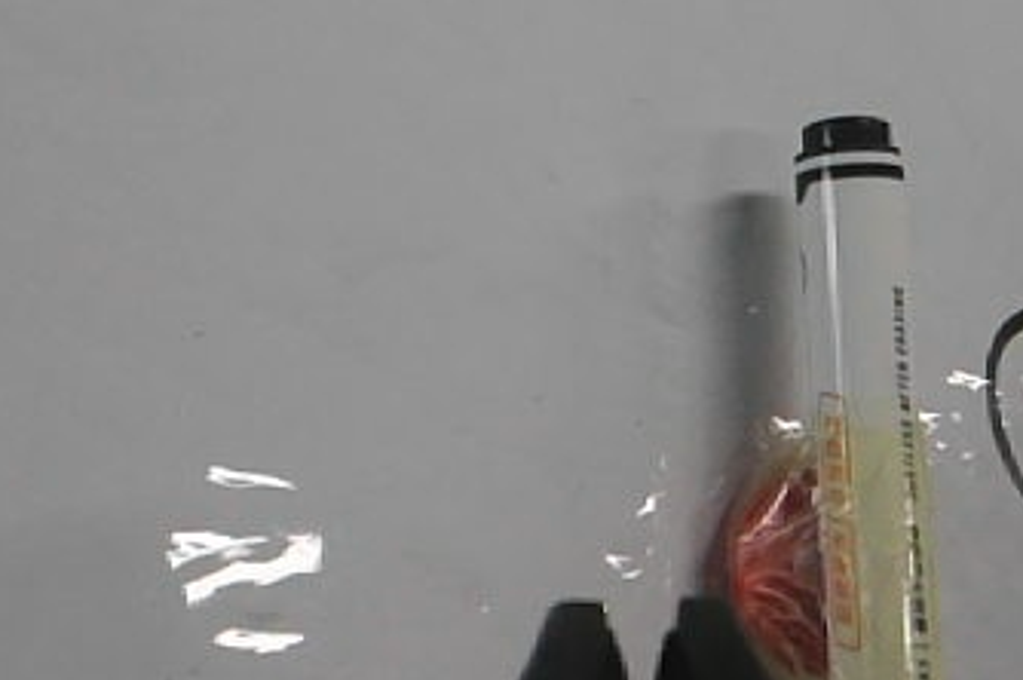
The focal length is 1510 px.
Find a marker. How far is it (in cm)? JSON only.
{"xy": [874, 497], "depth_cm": 20.9}
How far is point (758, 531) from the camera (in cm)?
22.6
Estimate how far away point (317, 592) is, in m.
0.193
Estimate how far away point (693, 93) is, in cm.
22.8
